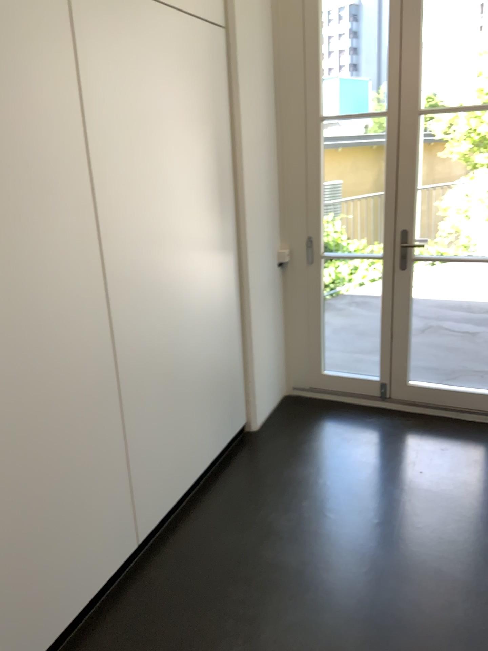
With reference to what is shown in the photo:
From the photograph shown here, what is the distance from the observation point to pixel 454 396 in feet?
10.6

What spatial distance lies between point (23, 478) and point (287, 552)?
3.71ft

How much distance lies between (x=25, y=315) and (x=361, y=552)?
1.58 meters

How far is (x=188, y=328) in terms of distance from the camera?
251 centimetres

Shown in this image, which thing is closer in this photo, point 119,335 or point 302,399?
point 119,335

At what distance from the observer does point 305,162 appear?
10.6 ft

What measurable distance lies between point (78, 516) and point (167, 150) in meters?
1.44

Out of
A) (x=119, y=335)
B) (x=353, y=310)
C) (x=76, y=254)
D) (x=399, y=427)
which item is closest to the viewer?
(x=76, y=254)

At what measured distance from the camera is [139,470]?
7.28 feet

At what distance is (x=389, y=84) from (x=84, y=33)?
1.75m

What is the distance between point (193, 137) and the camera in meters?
2.42

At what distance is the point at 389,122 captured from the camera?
9.59ft

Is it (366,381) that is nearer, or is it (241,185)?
(241,185)

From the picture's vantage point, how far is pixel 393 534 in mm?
2285

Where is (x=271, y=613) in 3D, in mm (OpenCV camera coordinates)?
(103, 1042, 1932)

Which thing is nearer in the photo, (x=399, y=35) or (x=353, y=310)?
(x=399, y=35)

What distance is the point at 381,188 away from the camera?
304 cm

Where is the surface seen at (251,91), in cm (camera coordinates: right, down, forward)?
(5, -118, 284)

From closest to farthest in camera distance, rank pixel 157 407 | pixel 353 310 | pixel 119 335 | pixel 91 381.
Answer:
pixel 91 381 → pixel 119 335 → pixel 157 407 → pixel 353 310

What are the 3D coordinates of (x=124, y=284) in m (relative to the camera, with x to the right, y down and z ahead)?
(-0.44, -0.12, 2.03)

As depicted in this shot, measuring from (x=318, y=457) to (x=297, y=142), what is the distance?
1.80 metres

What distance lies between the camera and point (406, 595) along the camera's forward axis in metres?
1.98

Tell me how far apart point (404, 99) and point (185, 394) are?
1.91 metres
